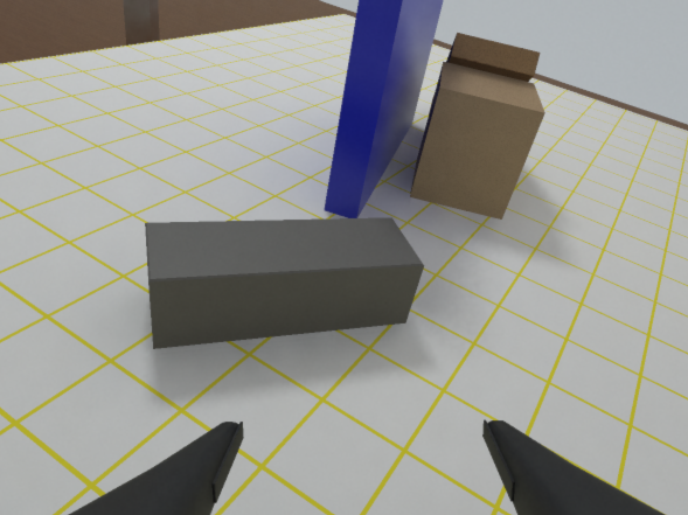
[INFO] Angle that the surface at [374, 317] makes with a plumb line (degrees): 0°
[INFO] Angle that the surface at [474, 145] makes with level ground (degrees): 90°
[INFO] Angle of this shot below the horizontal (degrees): 35°
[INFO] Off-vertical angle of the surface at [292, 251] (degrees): 90°
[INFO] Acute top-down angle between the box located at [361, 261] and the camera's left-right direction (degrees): 18°
